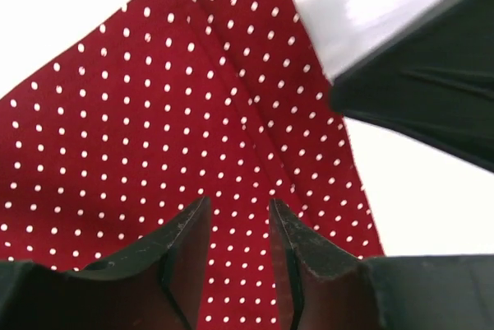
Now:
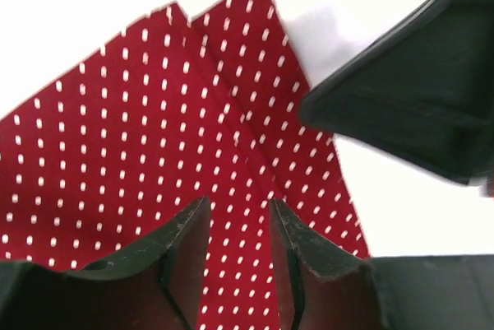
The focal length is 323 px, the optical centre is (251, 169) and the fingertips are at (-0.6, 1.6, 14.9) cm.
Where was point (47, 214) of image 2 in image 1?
[47, 202]
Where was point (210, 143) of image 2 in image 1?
[216, 128]
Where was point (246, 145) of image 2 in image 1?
[253, 130]
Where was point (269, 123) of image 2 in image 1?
[278, 106]
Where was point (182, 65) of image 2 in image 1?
[187, 45]
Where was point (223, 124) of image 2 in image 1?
[229, 108]
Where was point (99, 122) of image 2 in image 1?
[100, 106]
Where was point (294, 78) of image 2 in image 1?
[305, 59]
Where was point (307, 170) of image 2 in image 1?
[317, 157]
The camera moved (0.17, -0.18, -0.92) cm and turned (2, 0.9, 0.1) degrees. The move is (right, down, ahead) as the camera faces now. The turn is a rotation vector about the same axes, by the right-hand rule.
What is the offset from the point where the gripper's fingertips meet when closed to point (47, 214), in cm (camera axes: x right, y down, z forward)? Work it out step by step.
In image 1: (47, 202)
Lens distortion: small
Corrected for the turn = (47, 202) rotated by (-2, -0.9, -0.1) degrees = (39, 214)
Disparity in x = 39 − 47 = -8 px, too small to triangulate
Depth ≈ 20.7 cm
Right of the camera ≈ -13.3 cm
Down from the camera ≈ 2.9 cm
Offset = (right, down, depth) − fingertips = (-13.3, 2.9, 20.7) − (-0.6, 1.6, 14.9) = (-12.7, 1.3, 5.8) cm
Between the fingers? no
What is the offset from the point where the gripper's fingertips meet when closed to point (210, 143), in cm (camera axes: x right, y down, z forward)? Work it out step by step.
In image 1: (216, 128)
Lens distortion: small
Corrected for the turn = (216, 128) rotated by (-2, -0.9, -0.1) degrees = (211, 139)
Disparity in y = 139 − 143 = -4 px, too small to triangulate
Depth ≈ 21.1 cm
Right of the camera = (x − centre x) × depth / focal length = (210 − 251) × 21.1 / 323 = -2.7 cm
Down from the camera = (y − centre y) × depth / focal length = (143 − 169) × 21.1 / 323 = -1.7 cm
Offset = (right, down, depth) − fingertips = (-2.7, -1.7, 21.1) − (-0.6, 1.6, 14.9) = (-2.1, -3.3, 6.2) cm
Between the fingers? no
